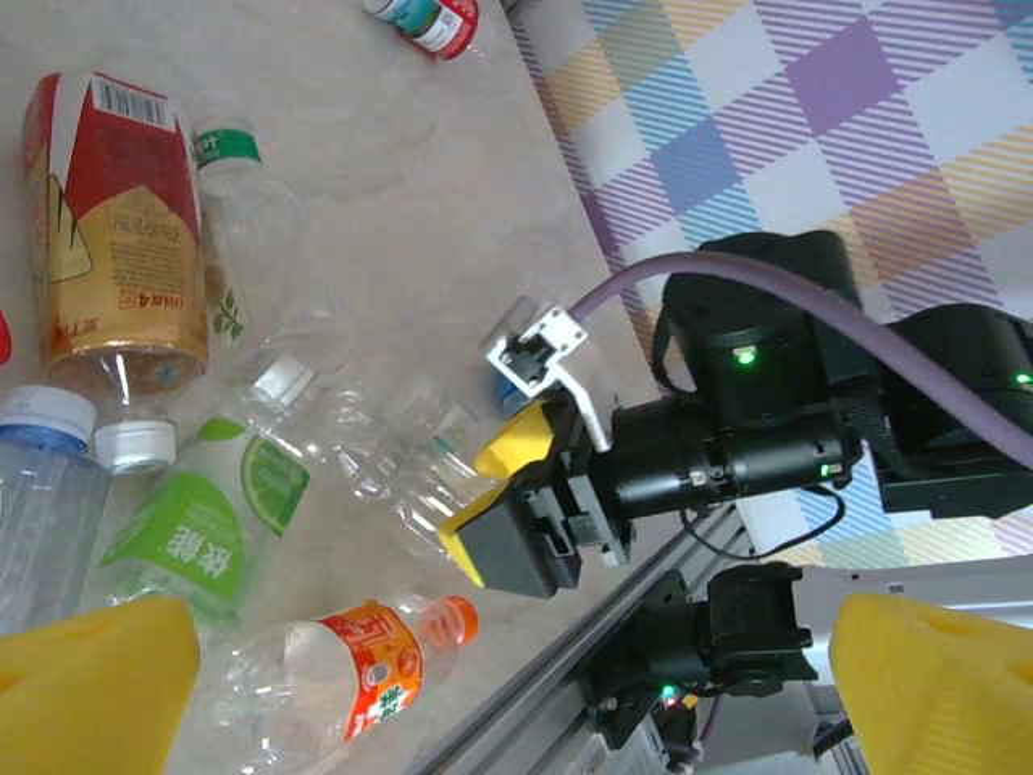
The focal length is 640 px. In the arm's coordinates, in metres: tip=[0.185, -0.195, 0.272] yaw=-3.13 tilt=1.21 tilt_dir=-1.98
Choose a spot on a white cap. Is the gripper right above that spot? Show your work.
White cap: pixel (138, 444)
Spot straight below the gripper: (16, 730)
Offset right in the image: about -0.005 m, after correcting for the viewing angle (in raw pixels, the point is right of the landing spot)
Offset up in the image: about 0.104 m
Image right, in the arm's axes = (cos(yaw), sin(yaw)) = (cos(-3.13), sin(-3.13)) = (-1.000, -0.012)
Image up, in the arm's axes = (-sin(yaw), cos(yaw)) = (0.012, -1.000)
Move = offset right * image right + offset up * image up = -0.005 * (-1.000, -0.012) + 0.104 * (0.012, -1.000) = (0.006, -0.104) m
Target = tip + move = (0.185, -0.195) + (0.006, -0.104) = (0.191, -0.299) m
Distance to move = sqrt(0.006^2 + (-0.104)^2) = 0.104 m
Lined up (within 0.02 m)? 0.104 >= 0.02, so no
